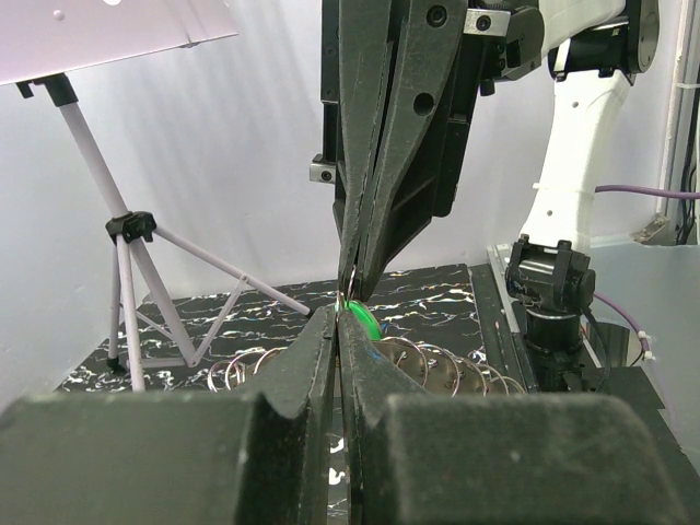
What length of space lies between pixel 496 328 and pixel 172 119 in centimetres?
64.3

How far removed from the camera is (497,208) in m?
0.768

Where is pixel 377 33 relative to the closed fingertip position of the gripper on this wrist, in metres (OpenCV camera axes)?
(0.016, -0.108, 0.014)

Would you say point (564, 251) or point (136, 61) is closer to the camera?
point (564, 251)

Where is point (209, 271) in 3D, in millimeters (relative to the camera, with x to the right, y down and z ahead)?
(-287, 13, 928)

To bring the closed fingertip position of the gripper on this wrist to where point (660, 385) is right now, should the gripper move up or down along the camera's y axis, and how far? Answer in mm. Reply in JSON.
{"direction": "down", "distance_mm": 112}

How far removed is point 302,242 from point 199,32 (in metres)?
0.452

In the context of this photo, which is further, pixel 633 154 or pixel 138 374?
pixel 633 154

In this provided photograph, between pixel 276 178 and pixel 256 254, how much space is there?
6.75 inches

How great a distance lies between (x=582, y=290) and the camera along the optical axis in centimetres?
46.4

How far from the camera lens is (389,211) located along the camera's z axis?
17.0 centimetres

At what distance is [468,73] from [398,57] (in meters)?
0.042

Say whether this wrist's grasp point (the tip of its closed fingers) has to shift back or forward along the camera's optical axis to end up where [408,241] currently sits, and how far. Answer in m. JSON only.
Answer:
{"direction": "forward", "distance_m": 0.055}

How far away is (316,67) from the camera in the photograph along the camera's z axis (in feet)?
2.225

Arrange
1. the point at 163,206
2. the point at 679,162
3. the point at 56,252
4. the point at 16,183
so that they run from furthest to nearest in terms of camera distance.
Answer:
1. the point at 163,206
2. the point at 56,252
3. the point at 16,183
4. the point at 679,162

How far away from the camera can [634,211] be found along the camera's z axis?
2.408ft

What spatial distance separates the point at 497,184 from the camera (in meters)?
0.746

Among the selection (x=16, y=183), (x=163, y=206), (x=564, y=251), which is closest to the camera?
(x=564, y=251)

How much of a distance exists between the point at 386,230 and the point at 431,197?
0.157ft

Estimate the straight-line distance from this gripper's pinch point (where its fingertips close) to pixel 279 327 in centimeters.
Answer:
60.2

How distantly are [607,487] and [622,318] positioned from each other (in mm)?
646

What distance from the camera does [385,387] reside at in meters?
0.080

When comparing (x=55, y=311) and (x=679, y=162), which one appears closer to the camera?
(x=679, y=162)

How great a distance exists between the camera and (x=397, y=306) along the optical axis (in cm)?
71.2

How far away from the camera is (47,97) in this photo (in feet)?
2.509

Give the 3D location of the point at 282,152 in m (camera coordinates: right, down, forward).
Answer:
(-0.105, -0.200, 0.757)

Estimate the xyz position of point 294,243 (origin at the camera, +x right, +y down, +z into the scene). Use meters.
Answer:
(-0.093, -0.045, 0.849)
